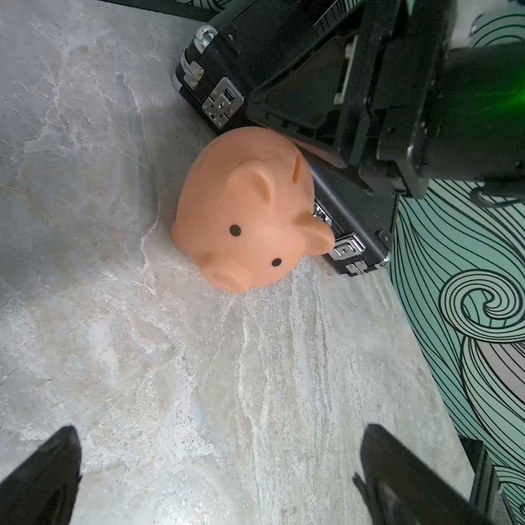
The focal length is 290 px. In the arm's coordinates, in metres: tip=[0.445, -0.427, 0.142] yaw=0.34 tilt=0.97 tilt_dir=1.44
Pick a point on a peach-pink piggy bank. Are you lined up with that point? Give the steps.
Peach-pink piggy bank: at (242, 213)
Where the gripper would land if lowered straight down: (112, 409)
Offset right in the image ≈ 0.045 m
Offset up in the image ≈ 0.111 m
Image right, in the arm's axes = (cos(yaw), sin(yaw)) = (cos(0.34), sin(0.34)) = (0.943, 0.333)
Image up, in the arm's axes = (-sin(yaw), cos(yaw)) = (-0.333, 0.943)
Move = offset right × image right + offset up × image up = 0.045 × (0.943, 0.333) + 0.111 × (-0.333, 0.943) = (0.005, 0.120) m
Goal = tip + move = (0.445, -0.427) + (0.005, 0.120) = (0.450, -0.307) m
Length of the move = √(0.005² + 0.120²) = 0.120 m
Lined up (within 0.02 m)? 0.120 ≥ 0.02, so no
